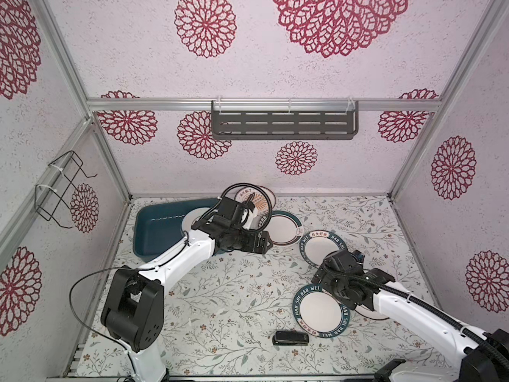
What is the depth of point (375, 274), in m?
0.61
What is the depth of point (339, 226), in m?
1.15
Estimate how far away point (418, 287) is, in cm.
96.7
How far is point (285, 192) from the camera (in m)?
1.28
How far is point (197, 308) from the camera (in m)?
0.92
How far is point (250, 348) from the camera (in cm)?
84.0
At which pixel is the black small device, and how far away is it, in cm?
(283, 337), 85.8 cm
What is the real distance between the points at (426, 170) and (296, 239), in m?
0.57
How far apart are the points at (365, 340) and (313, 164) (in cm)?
69.2
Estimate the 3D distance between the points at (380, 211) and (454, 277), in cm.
37.1
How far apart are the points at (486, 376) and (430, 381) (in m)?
0.16
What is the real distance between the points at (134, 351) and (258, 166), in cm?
86.3
